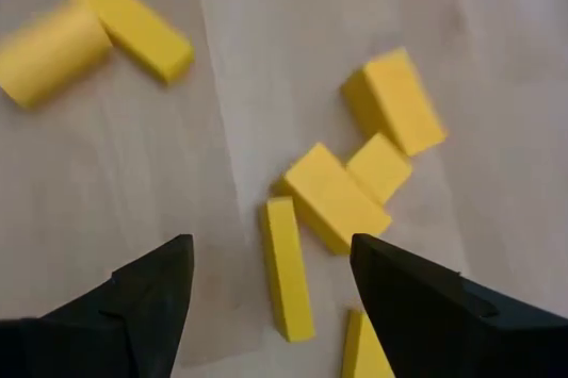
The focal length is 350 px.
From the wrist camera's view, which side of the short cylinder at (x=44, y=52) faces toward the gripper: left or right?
Right
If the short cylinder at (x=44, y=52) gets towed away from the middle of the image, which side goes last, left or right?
Right
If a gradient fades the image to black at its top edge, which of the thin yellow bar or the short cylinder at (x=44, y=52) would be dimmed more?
The short cylinder
